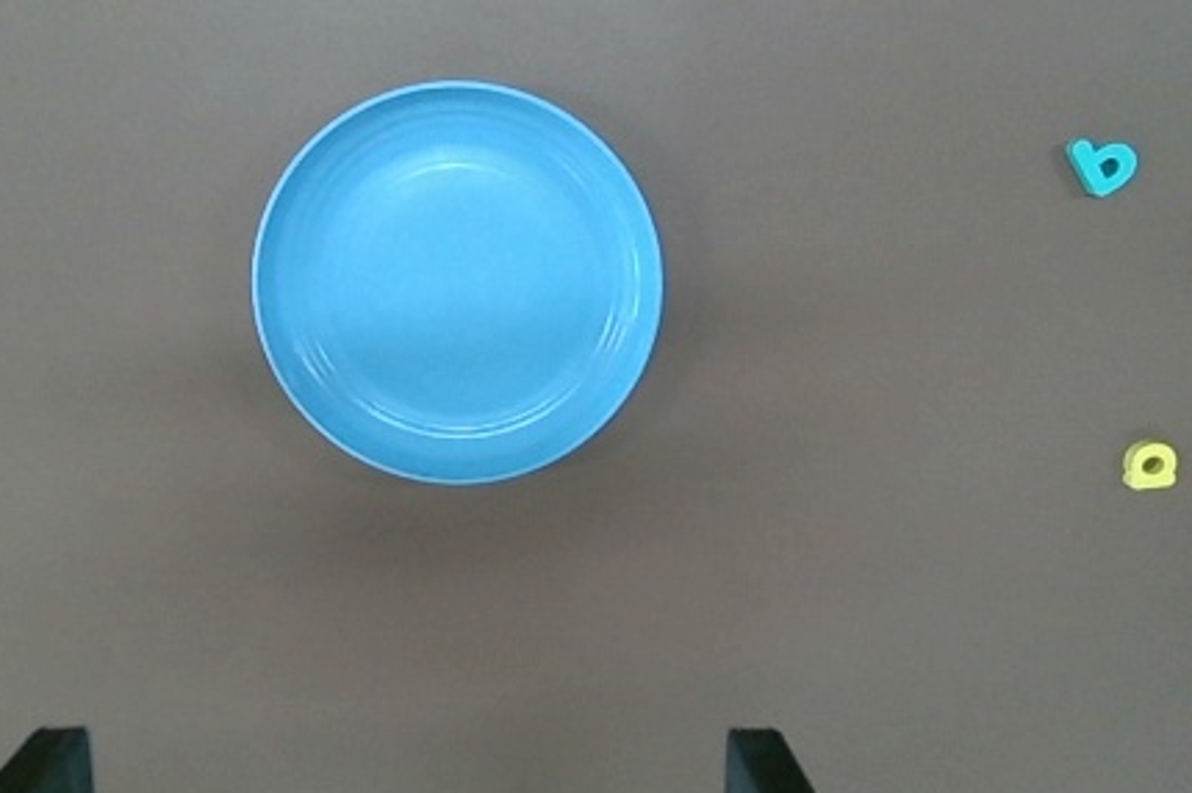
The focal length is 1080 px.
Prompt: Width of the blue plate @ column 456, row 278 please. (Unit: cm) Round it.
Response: 20 cm

